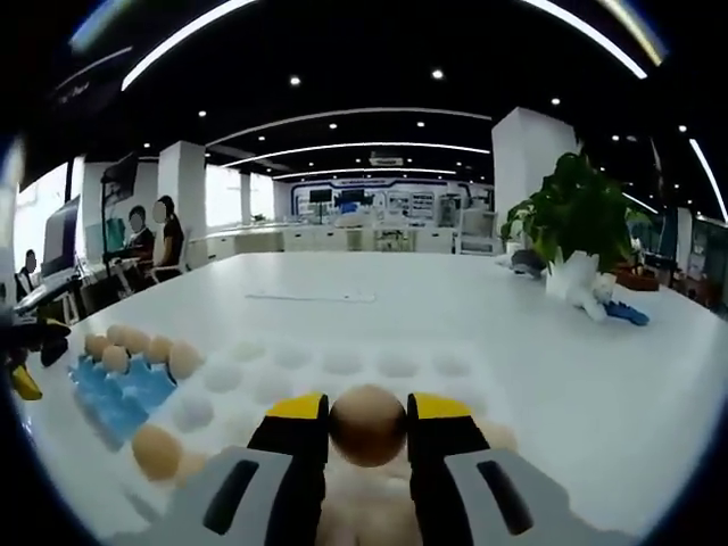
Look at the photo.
A straight line from the surface at [447, 348] to the surface at [262, 178] would be 6.63 meters long.
The surface at [349, 223] is at a depth of 2.91 meters.
The surface at [520, 184] and the surface at [349, 223] sit about 2.42 meters from each other.
The additional distance from the camera to the surface at [447, 348], beyond the surface at [413, 378], is 0.05 meters.
From where the picture was taken, the surface at [181, 240] is about 1.69 meters away.
Measured from the camera, the surface at [520, 184] is 2.62 meters away.
The surface at [262, 178] has a depth from the camera of 5.50 meters.
In camera coordinates, the surface at [379, 110] has a depth of 3.33 meters.
